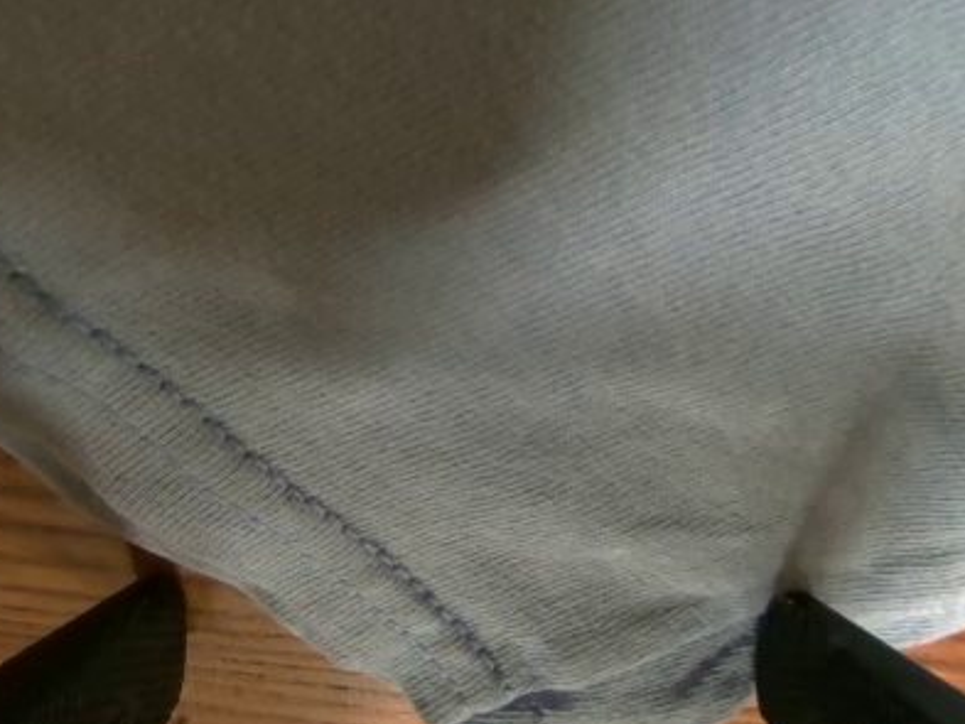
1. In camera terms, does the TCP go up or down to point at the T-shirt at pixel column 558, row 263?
up
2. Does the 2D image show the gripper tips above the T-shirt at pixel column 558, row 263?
no
